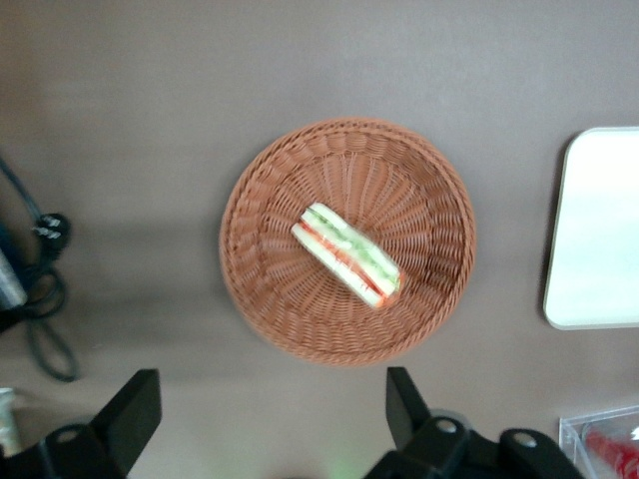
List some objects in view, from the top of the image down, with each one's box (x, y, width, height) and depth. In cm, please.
brown wicker basket: [221, 118, 254, 247]; 46.6 cm
white tray: [544, 127, 95, 202]; 53.1 cm
black power cable: [0, 157, 79, 225]; 48.5 cm
clear plastic box: [559, 406, 80, 73]; 59.0 cm

